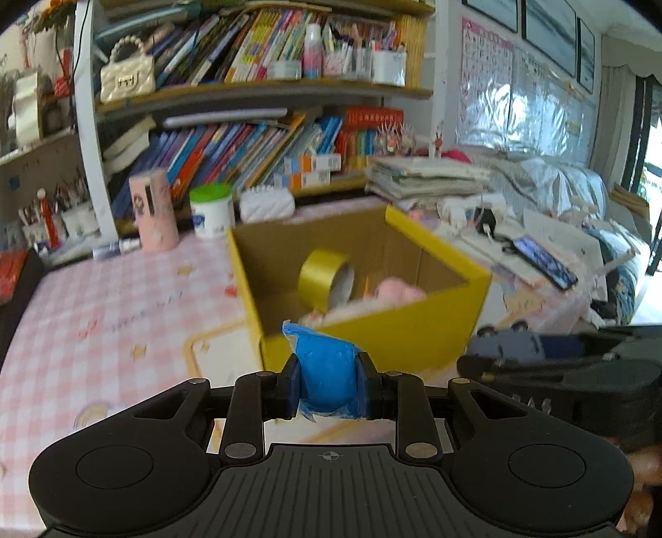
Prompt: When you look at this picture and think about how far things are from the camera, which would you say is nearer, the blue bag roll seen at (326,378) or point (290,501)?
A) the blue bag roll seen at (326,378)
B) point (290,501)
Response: B

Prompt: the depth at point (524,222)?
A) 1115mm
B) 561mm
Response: A

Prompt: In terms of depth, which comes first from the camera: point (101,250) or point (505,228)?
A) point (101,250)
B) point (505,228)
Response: A

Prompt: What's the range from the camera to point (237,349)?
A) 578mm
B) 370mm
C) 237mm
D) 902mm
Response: B

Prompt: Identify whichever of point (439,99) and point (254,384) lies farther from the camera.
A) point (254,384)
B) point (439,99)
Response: B

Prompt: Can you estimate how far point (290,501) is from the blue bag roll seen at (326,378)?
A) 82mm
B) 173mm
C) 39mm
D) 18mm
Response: A

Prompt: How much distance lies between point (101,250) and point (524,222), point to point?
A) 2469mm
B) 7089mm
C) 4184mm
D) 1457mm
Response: D

